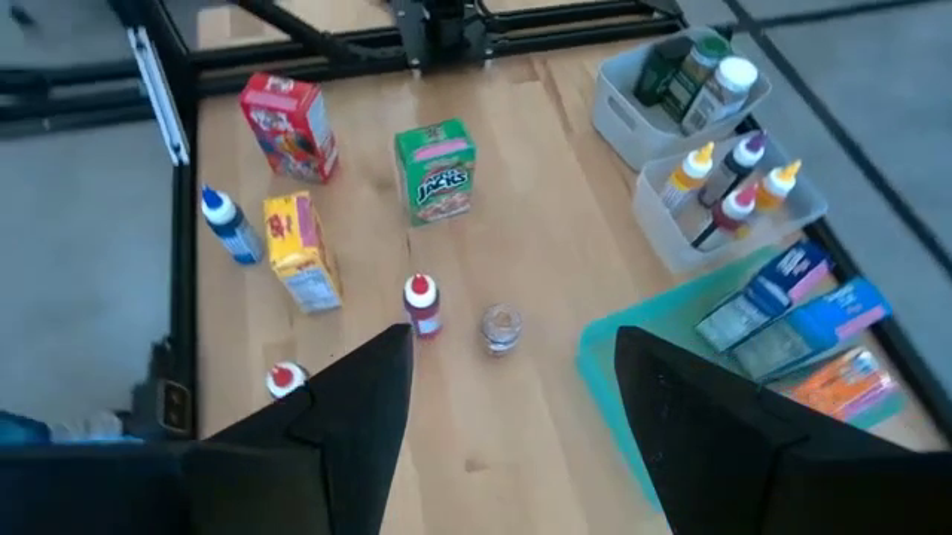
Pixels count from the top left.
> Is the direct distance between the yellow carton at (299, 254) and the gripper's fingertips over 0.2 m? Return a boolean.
True
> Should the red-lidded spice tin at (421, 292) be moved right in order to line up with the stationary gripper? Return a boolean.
True
